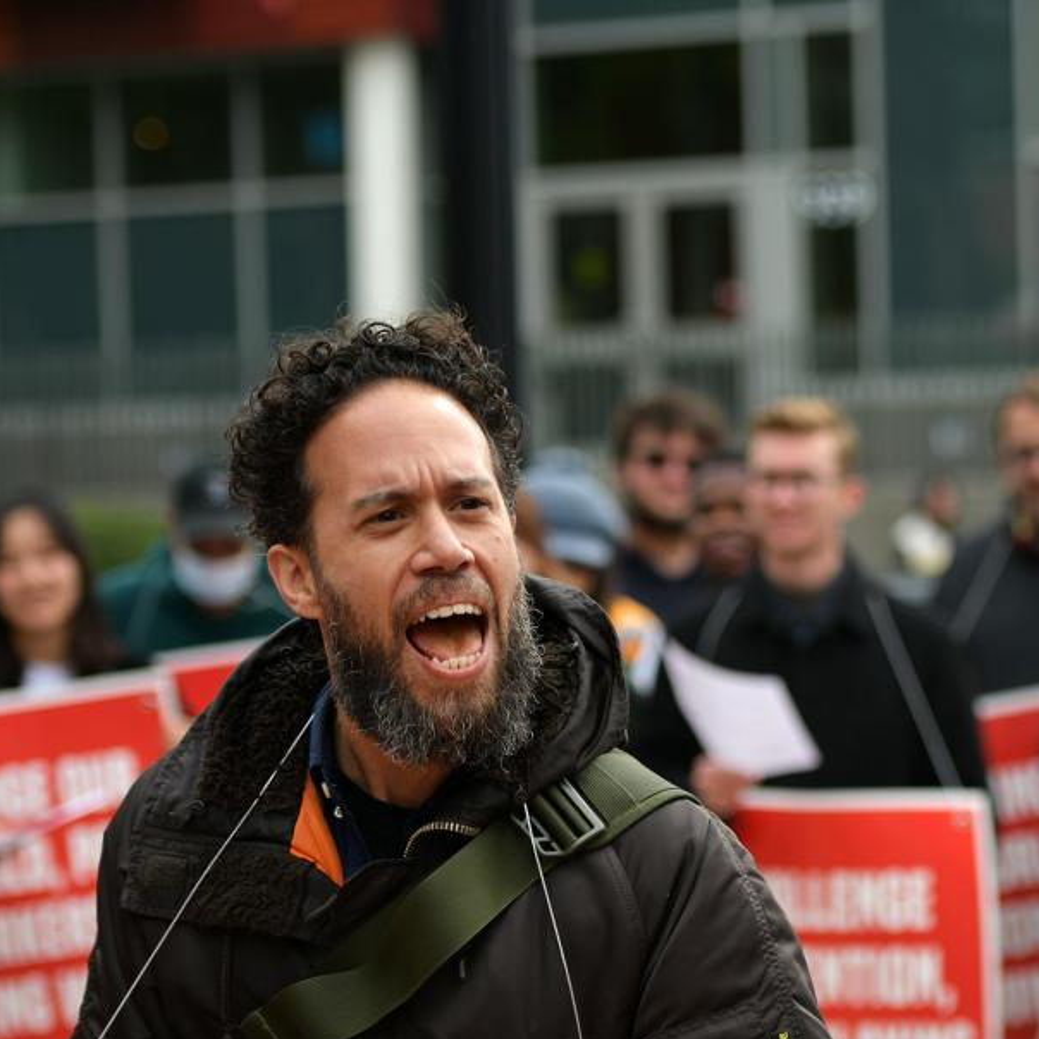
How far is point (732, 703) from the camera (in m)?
6.238
